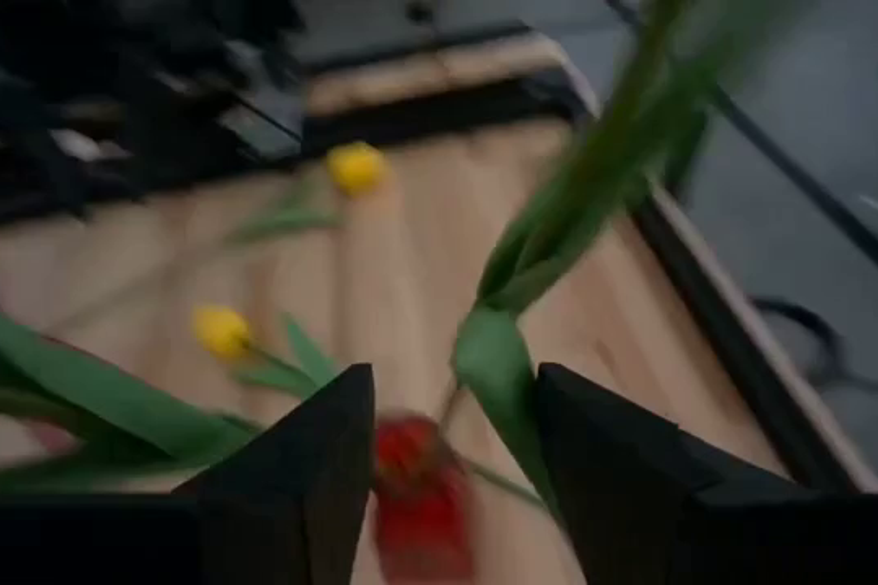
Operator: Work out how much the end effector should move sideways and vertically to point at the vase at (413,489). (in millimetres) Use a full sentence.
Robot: The horizontal and vertical correction to target the vase at (413,489) is 9 mm left and 106 mm down.
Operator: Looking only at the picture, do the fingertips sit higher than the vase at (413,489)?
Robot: Yes.
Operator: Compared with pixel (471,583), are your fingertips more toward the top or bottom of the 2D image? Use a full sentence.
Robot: The fingertips are closer to the top edge than pixel (471,583).
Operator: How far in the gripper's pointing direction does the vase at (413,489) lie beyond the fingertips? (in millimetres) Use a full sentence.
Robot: Along the gripper's pointing direction, the vase at (413,489) lies ahead of the fingertips by 90 mm.
